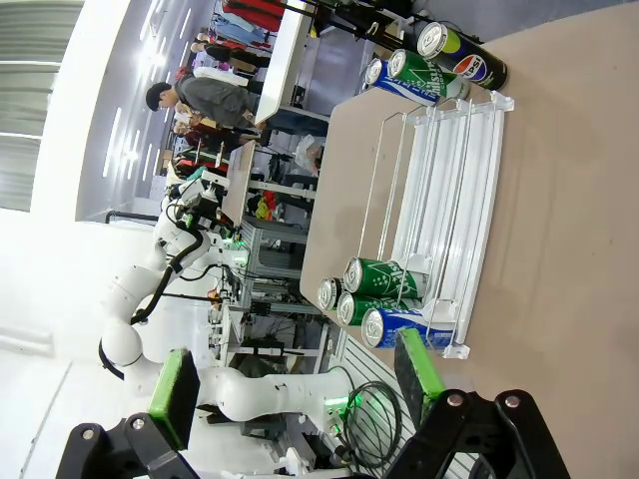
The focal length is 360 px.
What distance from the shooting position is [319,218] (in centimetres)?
105.3

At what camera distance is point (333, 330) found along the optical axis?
2.72 metres

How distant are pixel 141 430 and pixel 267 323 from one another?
3.13 m

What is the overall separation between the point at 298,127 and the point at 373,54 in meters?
0.93

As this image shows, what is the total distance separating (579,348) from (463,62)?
1.272 feet

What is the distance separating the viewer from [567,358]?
32.8cm

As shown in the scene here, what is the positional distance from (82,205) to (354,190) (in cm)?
390.4

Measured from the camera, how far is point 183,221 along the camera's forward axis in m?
0.89

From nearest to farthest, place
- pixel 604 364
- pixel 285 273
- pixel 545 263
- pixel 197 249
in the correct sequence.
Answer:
pixel 604 364 → pixel 545 263 → pixel 197 249 → pixel 285 273

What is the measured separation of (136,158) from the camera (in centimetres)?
462.9

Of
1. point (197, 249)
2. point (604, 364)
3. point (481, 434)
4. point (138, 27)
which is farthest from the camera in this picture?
point (138, 27)

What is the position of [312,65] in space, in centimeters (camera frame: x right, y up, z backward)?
(-9.6, 221.7, -405.9)

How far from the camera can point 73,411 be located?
105.04 inches

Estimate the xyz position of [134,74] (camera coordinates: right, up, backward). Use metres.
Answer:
(-2.399, 2.238, -3.914)

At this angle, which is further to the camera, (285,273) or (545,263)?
(285,273)

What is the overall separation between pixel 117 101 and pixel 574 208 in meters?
4.70

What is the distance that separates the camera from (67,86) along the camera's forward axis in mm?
3108

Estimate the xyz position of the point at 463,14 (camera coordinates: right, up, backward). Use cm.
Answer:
(85.8, 138.9, -173.9)

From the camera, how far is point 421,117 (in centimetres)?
62.0

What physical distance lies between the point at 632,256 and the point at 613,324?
0.07m

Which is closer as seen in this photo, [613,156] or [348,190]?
[613,156]

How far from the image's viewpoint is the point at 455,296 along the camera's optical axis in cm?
50.7

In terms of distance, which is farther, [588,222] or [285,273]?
[285,273]
